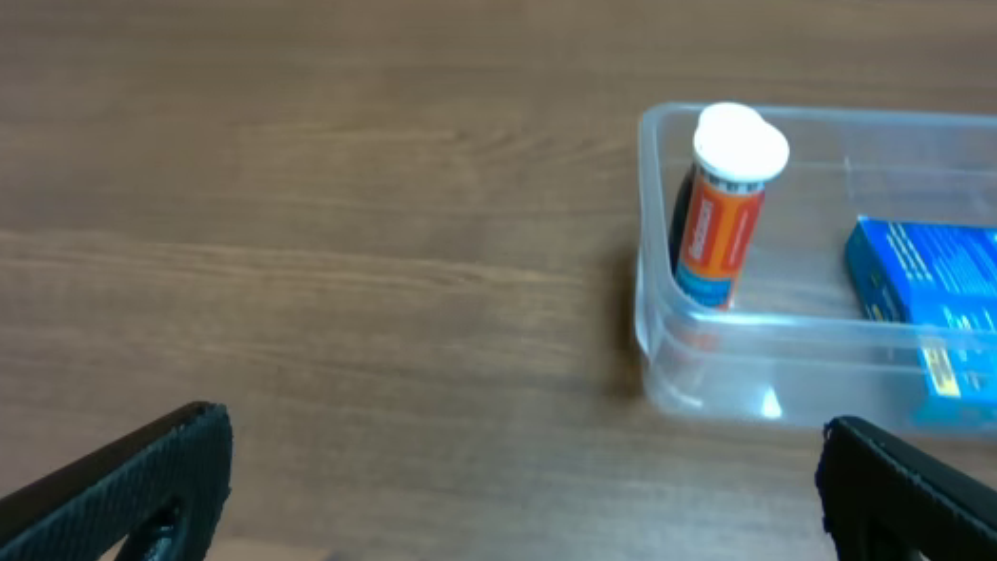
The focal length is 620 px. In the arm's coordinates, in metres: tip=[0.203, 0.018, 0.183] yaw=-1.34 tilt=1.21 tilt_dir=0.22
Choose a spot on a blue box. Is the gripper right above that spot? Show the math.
Blue box: pixel (969, 307)
Spot straight below the gripper: below the image
Gap right in the image ≈ 0.221 m
Gap up in the image ≈ 0.134 m
Image right, in the arm's axes = (cos(yaw), sin(yaw)) = (cos(-1.34), sin(-1.34)) = (0.229, -0.973)
Image up, in the arm's axes = (-sin(yaw), cos(yaw)) = (0.973, 0.229)
Move = gap right × image right + gap up × image up = 0.221 × (0.229, -0.973) + 0.134 × (0.973, 0.229) = (0.181, -0.184) m
Goal = tip + move = (0.203, 0.018) + (0.181, -0.184) = (0.384, -0.166) m
Distance to move = √(0.181² + (-0.184)²) = 0.258 m
Lined up (within 0.02 m)? 0.258 ≥ 0.02, so no
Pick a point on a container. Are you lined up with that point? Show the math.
Container: pixel (676, 352)
Spot straight below the gripper: below the image
Gap right in the image ≈ 0.065 m
Gap up in the image ≈ 0.092 m
Image right, in the arm's axes = (cos(yaw), sin(yaw)) = (cos(-1.34), sin(-1.34)) = (0.229, -0.973)
Image up, in the arm's axes = (-sin(yaw), cos(yaw)) = (0.973, 0.229)
Move = gap right × image right + gap up × image up = 0.065 × (0.229, -0.973) + 0.092 × (0.973, 0.229) = (0.104, -0.042) m
Goal = tip + move = (0.203, 0.018) + (0.104, -0.042) = (0.307, -0.024) m
Distance to move = √(0.104² + (-0.042)²) = 0.112 m
Lined up (within 0.02 m)? 0.112 ≥ 0.02, so no
